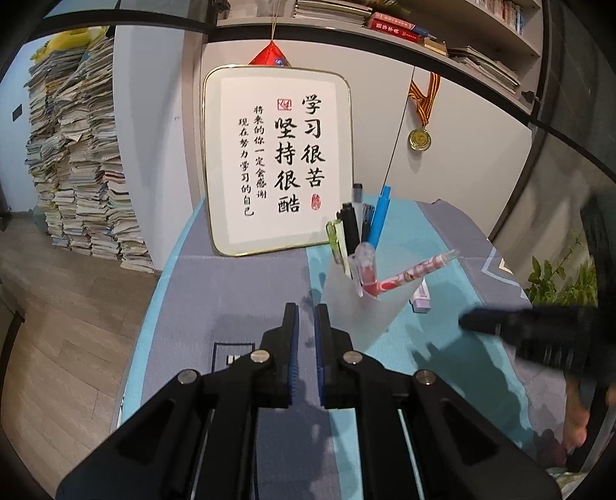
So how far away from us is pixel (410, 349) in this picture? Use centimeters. 21.7
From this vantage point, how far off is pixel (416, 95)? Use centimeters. 44.8
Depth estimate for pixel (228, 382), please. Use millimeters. 64
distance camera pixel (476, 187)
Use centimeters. 62.2
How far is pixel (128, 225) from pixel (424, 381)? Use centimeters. 100.9
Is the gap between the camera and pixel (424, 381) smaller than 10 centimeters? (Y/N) Y.
